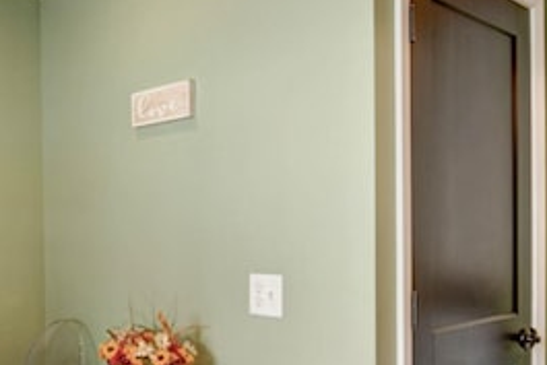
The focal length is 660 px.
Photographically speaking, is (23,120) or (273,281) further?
(23,120)

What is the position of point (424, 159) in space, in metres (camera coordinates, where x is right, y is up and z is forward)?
(0.41, 0.06, 1.99)

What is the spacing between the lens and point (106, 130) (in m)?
2.55

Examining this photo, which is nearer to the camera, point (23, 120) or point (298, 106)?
point (298, 106)

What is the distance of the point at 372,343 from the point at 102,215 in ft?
4.18

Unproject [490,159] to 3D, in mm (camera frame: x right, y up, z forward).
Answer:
(693, 62, 2337)

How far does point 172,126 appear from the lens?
7.56 feet

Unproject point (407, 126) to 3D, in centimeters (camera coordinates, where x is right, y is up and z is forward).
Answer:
(35, 14, 190)

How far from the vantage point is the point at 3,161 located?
270cm

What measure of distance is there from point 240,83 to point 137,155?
0.56 metres

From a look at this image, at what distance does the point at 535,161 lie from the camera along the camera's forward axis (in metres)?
2.57

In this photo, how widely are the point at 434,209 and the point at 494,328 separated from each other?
55 centimetres

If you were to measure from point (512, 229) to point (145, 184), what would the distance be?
51.1 inches

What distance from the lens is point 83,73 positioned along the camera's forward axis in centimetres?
267

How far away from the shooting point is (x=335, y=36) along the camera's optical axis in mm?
1887

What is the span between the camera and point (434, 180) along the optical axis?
2.03 m

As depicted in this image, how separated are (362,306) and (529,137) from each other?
114 cm

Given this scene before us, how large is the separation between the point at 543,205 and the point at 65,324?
75.9 inches

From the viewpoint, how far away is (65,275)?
272cm

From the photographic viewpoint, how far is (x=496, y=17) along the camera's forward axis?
7.85 feet
